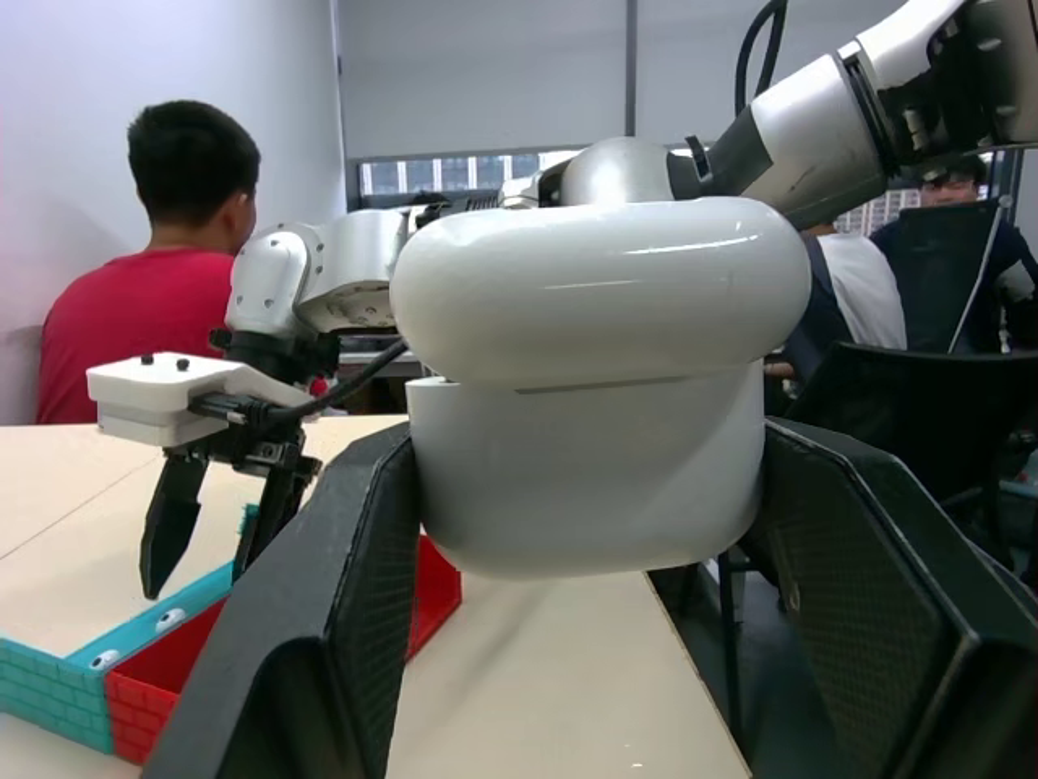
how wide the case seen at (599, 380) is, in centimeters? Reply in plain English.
I'd estimate 4.9 cm.
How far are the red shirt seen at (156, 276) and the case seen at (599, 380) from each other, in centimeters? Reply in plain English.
Around 99.2 cm, point to point.
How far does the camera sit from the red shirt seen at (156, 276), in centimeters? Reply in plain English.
90.3 cm, roughly.
